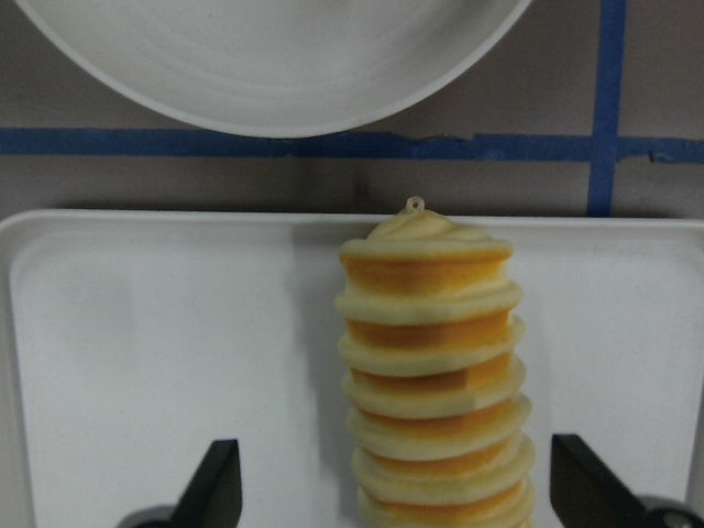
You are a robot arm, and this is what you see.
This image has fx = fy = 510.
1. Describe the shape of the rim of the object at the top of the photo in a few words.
Round and curved
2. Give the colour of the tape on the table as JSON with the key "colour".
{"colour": "blue"}
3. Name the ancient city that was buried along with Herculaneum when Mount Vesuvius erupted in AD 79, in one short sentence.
The city was Pompeii.
4. 13 in — is the spot at column 432, row 374 closer than that to the camera?
yep
5. How far apart are the spot at column 432, row 374 and the point at column 11, row 59 in real space, point to point? In inches, please. Digits only.
7.3
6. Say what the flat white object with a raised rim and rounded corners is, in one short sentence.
It is a white tray.
